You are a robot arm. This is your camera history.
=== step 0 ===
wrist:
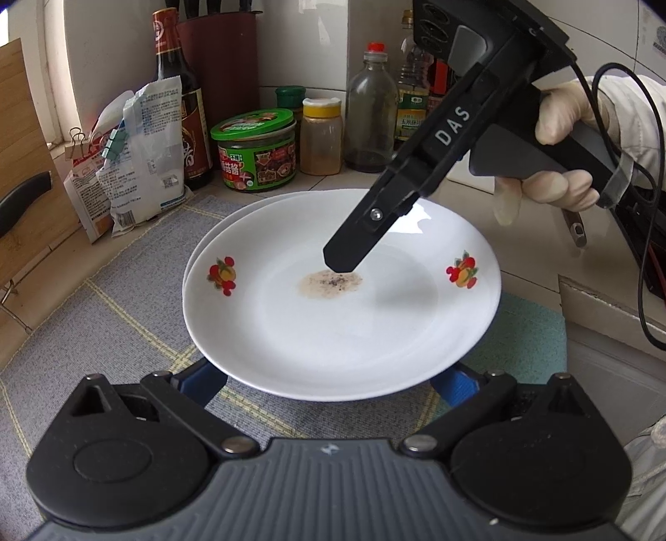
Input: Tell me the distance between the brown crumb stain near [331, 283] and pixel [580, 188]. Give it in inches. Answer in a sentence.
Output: Going straight from the brown crumb stain near [331, 283] to pixel [580, 188] covers 6.8 inches.
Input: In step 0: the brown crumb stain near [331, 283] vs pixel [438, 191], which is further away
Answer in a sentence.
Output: Measured from the camera, the farther of the brown crumb stain near [331, 283] and pixel [438, 191] is pixel [438, 191].
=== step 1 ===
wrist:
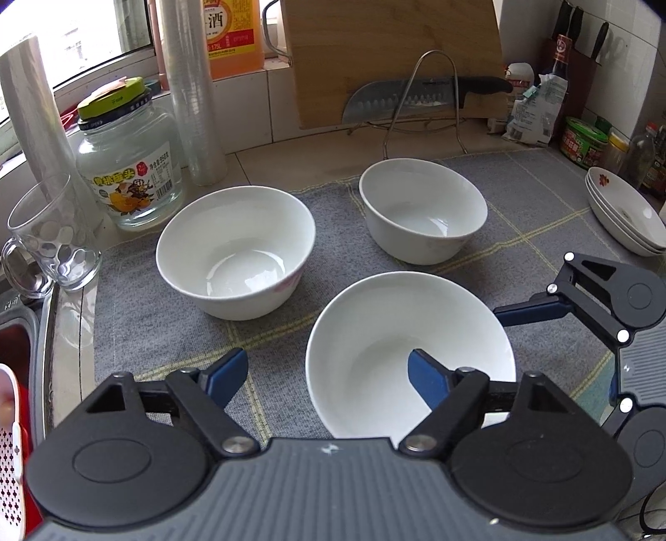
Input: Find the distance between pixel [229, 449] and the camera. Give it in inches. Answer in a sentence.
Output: From the lens, pixel [229, 449] is about 2.2 inches away.
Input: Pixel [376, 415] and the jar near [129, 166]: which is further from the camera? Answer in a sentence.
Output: Of pixel [376, 415] and the jar near [129, 166], the one farther from the camera is the jar near [129, 166].
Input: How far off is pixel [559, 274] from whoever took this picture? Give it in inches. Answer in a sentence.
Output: Measured from the camera, pixel [559, 274] is 6.6 inches away.
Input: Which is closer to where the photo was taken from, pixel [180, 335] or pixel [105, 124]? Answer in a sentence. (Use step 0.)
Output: Between pixel [180, 335] and pixel [105, 124], the one more in the foreground is pixel [180, 335].
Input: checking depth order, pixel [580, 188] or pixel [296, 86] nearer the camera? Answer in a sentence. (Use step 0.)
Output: Of pixel [580, 188] and pixel [296, 86], the shallower in depth is pixel [580, 188].
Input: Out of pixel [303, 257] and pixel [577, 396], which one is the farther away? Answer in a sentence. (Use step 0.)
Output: Between pixel [303, 257] and pixel [577, 396], the greater distance from the camera belongs to pixel [303, 257].
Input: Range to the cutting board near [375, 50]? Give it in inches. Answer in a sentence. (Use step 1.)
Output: The cutting board near [375, 50] is at a depth of 11.1 inches.
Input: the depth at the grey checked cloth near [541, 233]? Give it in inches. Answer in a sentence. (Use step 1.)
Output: From the lens, the grey checked cloth near [541, 233] is about 11.4 inches away.
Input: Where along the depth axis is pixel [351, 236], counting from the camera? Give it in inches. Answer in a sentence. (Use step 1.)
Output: Measured from the camera, pixel [351, 236] is 10.6 inches away.
